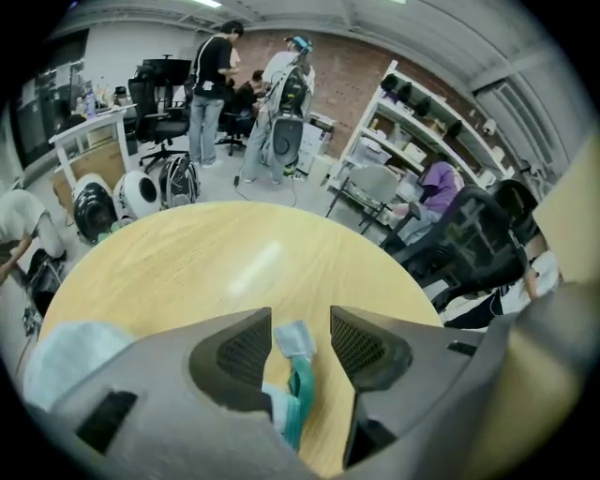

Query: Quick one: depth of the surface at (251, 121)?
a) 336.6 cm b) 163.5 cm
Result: b
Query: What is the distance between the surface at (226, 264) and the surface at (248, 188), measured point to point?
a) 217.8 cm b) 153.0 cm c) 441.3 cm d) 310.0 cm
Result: b
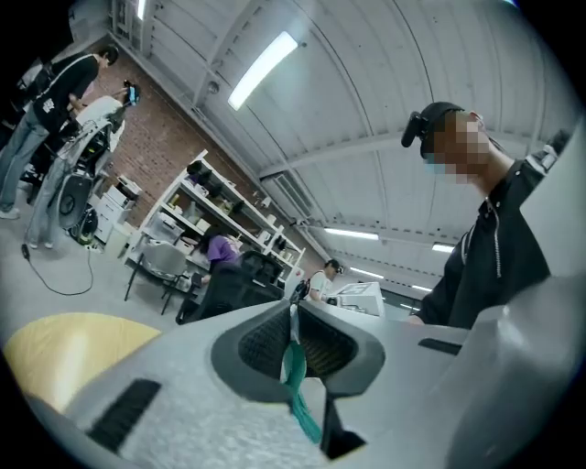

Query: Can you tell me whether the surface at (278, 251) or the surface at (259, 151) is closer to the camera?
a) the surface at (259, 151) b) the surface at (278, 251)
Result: a
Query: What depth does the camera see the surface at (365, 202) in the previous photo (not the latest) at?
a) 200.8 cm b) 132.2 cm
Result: b
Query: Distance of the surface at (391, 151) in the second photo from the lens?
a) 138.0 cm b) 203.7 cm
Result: a
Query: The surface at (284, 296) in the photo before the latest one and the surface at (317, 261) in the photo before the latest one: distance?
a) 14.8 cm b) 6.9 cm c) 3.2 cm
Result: b
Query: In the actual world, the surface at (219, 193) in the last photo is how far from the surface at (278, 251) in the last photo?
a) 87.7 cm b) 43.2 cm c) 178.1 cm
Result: c
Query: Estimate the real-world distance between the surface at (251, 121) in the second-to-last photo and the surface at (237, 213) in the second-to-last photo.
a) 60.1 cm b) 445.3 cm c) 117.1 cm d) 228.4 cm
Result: d
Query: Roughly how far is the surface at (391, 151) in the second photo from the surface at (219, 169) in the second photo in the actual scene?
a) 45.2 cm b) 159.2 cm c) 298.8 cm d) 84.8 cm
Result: c
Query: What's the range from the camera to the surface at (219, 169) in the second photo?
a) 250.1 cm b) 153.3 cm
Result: a
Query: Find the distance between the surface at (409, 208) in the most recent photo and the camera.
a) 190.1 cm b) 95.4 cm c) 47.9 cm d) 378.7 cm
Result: a
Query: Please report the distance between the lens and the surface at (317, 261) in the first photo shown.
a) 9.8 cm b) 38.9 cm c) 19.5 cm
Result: c
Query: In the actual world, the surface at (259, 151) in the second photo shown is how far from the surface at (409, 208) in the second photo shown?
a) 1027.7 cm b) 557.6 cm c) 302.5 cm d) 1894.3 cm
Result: c
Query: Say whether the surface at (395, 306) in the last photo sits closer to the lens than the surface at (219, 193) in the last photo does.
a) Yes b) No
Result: b
